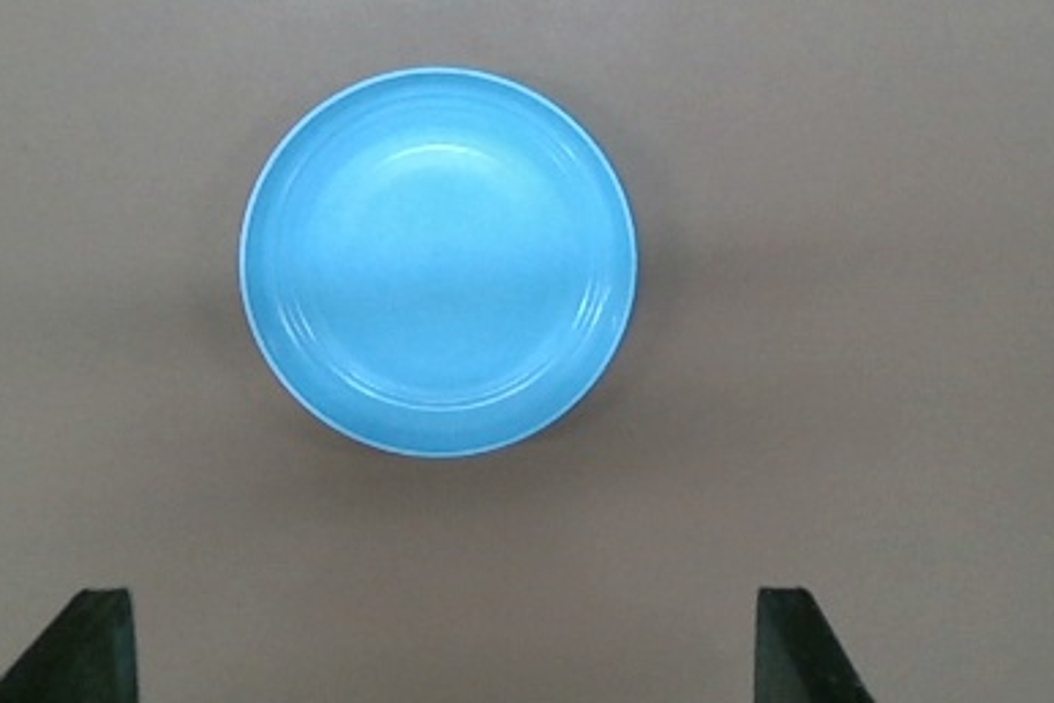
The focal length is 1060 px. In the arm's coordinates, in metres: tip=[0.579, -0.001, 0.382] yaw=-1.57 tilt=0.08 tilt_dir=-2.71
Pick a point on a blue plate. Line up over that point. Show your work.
Blue plate: pixel (437, 235)
Going straight down, the gripper lands at: (470, 216)
Gap right in the image: about -0.017 m
Gap up in the image: about -0.010 m
Image right, in the arm's axes = (cos(yaw), sin(yaw)) = (cos(-1.57), sin(-1.57)) = (0.001, -1.000)
Image up, in the arm's axes = (-sin(yaw), cos(yaw)) = (1.000, 0.001)
Move = gap right * image right + gap up * image up = -0.017 * (0.001, -1.000) + (-0.010) * (1.000, 0.001) = (-0.010, 0.017) m
New position = tip + move = (0.579, -0.001) + (-0.010, 0.017) = (0.569, 0.016) m
Length of the move = sqrt((-0.010)^2 + 0.017^2) = 0.01972 m
Already lined up (within 0.02 m)? 0.01972 < 0.02, so yes
